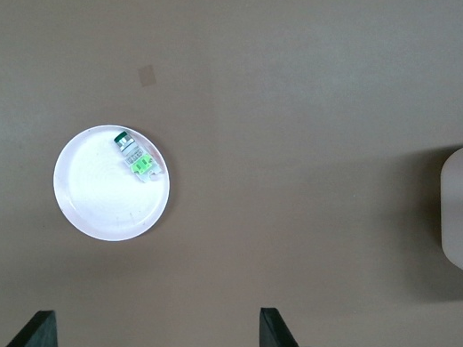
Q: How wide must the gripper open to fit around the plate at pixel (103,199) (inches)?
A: 7.3
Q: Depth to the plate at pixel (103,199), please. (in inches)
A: 22.2
